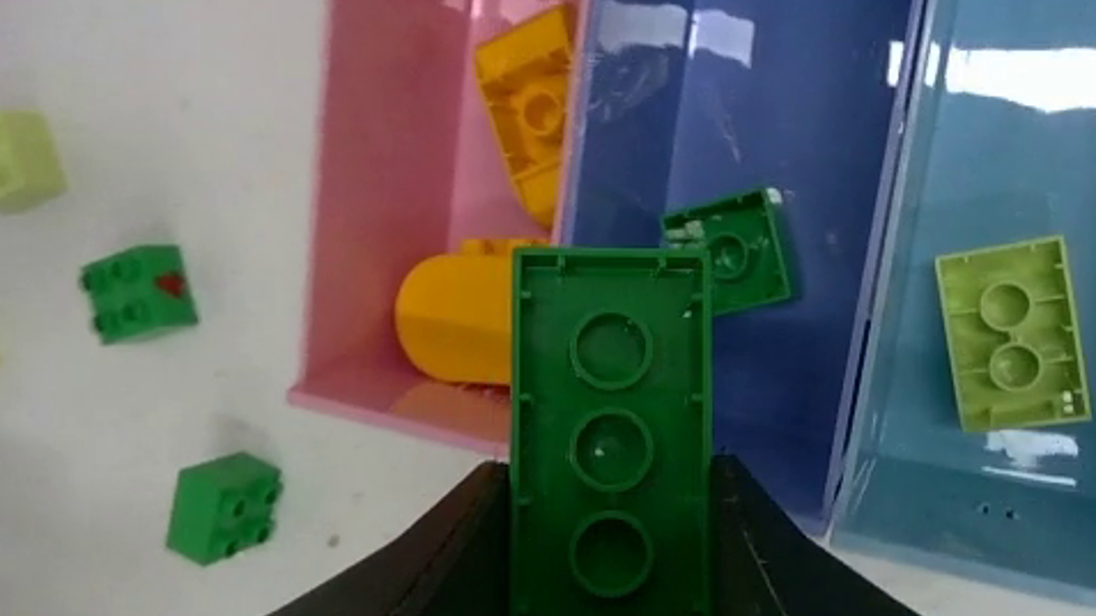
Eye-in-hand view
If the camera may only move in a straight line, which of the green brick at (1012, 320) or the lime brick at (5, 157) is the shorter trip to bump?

the green brick

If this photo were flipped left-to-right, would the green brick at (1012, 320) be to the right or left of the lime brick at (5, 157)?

left

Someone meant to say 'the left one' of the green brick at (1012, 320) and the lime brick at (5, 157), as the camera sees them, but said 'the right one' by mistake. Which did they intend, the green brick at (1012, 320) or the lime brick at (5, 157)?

the lime brick

